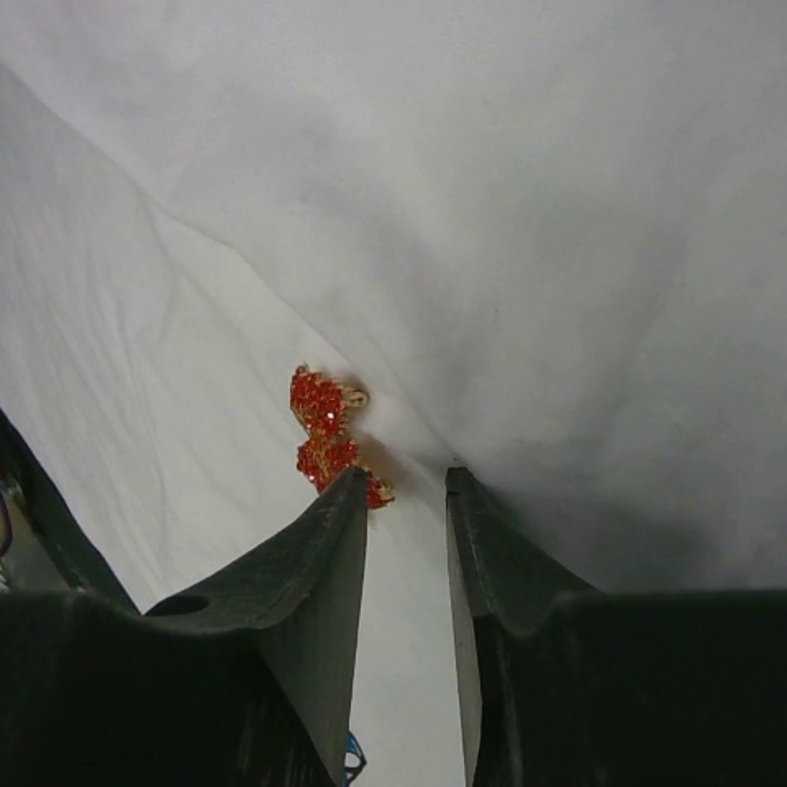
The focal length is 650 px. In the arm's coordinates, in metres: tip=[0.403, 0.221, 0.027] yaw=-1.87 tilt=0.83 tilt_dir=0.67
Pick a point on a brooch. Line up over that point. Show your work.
Brooch: pixel (327, 433)
Spot straight below the gripper: (419, 474)
Offset right in the image ≈ -0.026 m
Offset up in the image ≈ 0.005 m
Image right, in the arm's axes = (cos(yaw), sin(yaw)) = (cos(-1.87), sin(-1.87)) = (-0.295, -0.956)
Image up, in the arm's axes = (-sin(yaw), cos(yaw)) = (0.956, -0.295)
Move = offset right × image right + offset up × image up = -0.026 × (-0.295, -0.956) + 0.005 × (0.956, -0.295) = (0.012, 0.023) m
Target = tip + move = (0.403, 0.221) + (0.012, 0.023) = (0.415, 0.244) m
Distance to move = √(0.012² + 0.023²) = 0.026 m
Already lined up (within 0.02 m)? 0.026 ≥ 0.02, so no
